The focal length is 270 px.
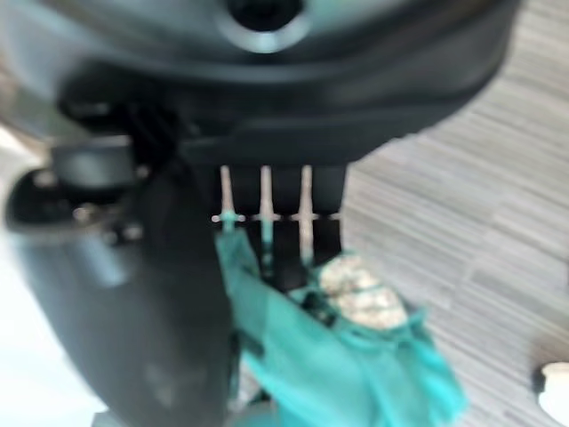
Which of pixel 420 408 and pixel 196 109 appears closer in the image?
pixel 196 109

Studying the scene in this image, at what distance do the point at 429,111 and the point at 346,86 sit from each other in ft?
0.084

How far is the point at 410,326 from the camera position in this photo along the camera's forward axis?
4.83 inches

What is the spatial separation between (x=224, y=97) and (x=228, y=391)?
0.273ft

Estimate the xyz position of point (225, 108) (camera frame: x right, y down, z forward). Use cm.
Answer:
(-1.5, -2.9, 6.8)

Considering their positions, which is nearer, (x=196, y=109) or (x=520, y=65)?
(x=196, y=109)

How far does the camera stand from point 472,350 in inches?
21.82

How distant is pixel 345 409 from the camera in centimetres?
10.8

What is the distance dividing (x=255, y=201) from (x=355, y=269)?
0.189 feet

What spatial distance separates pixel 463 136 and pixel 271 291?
0.769 meters

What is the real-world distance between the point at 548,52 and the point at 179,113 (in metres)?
1.040

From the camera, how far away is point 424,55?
0.060 metres

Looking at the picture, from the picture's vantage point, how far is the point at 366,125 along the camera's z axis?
0.240ft

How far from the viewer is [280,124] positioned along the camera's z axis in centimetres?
7.1

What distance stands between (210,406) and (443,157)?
75.5 cm

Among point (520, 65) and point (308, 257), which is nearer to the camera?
point (308, 257)

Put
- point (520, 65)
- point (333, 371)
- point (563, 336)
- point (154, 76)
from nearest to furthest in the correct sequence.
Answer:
point (154, 76), point (333, 371), point (563, 336), point (520, 65)

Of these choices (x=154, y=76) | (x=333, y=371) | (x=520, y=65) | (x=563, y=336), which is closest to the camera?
(x=154, y=76)

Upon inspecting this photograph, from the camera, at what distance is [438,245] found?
24.36 inches

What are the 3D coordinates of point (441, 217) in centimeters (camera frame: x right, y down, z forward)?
(37.1, -1.2, 63.3)

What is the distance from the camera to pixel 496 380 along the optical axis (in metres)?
0.534

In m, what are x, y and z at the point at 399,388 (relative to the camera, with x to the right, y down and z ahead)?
(0.046, 0.066, 0.107)

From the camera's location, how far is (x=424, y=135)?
690 millimetres
